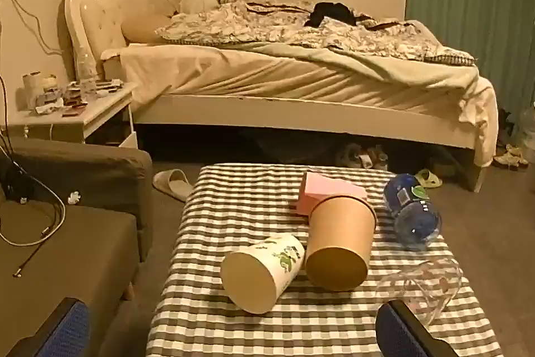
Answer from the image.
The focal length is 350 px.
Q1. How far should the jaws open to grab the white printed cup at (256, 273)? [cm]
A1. Somewhere near 6 cm.

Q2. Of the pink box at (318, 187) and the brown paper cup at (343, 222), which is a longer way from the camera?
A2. It would be the pink box.

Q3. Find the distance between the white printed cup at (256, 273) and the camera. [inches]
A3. 13 in, roughly.

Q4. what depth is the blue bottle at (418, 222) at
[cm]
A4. Estimated at 42 cm.

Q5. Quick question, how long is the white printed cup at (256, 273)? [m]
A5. I'd put the white printed cup at (256, 273) at 0.09 m.

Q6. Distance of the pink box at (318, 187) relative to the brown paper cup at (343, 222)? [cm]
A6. I'd say 11 cm.

